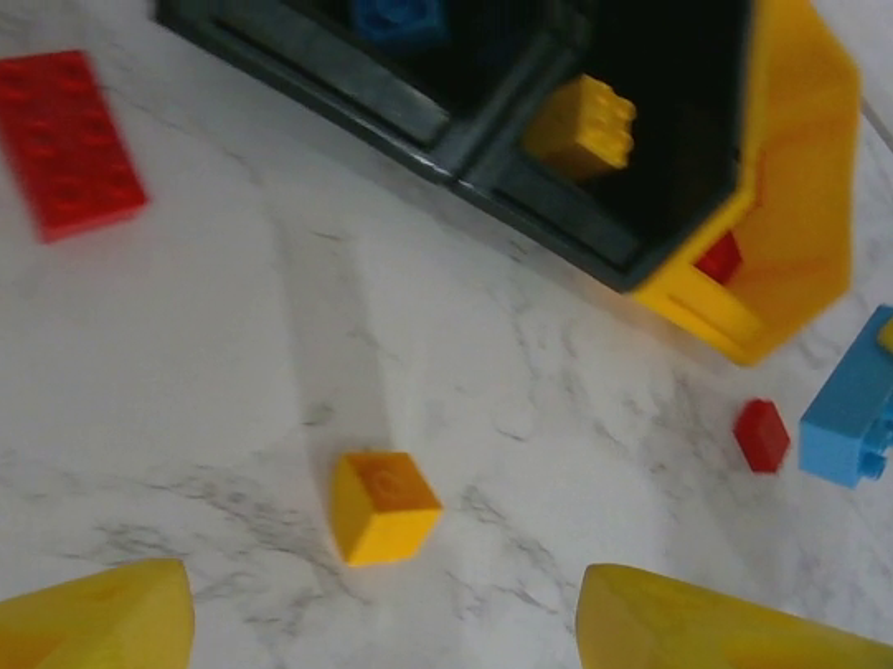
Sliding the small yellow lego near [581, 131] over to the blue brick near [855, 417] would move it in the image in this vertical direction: down.
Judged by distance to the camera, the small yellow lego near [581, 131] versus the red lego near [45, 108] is farther.
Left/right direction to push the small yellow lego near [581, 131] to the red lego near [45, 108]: left.
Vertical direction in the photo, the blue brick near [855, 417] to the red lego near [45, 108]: up.
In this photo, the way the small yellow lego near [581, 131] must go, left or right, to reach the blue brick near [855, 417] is right.
